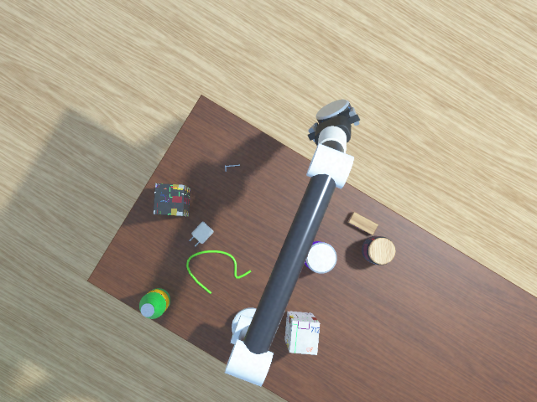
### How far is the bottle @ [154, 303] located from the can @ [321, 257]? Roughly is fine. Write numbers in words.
forty centimetres

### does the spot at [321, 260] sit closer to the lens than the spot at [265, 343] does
no

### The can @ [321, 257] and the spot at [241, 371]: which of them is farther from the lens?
the can @ [321, 257]

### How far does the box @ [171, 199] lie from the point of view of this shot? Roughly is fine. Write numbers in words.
one hundred eighty-three centimetres

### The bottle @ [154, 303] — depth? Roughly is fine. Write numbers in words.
one hundred eighty-four centimetres

